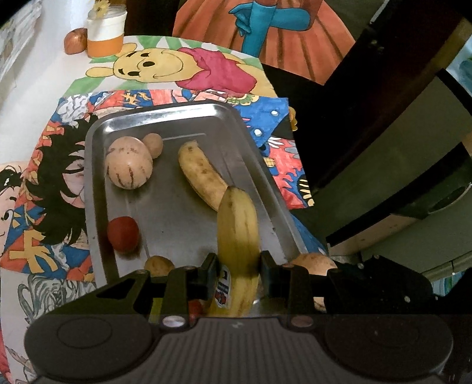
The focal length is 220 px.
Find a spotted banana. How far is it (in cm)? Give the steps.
Location: (202, 174)
Edges: (190, 184), (213, 167)
Apparent size = sqrt((213 - 190)^2 + (184 - 167)^2) = 29 px
True size: about 2.8 cm
Depth = focal length * true size / apparent size = 220 * 2.8 / 29 = 21.2 cm
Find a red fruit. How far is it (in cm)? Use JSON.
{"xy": [122, 233], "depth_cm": 16.4}
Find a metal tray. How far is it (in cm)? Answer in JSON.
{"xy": [165, 118], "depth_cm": 25.8}
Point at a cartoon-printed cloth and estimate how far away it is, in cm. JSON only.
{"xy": [206, 68], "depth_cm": 35.0}
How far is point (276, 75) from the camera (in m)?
0.686
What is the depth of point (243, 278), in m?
0.133
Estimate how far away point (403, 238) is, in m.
0.734
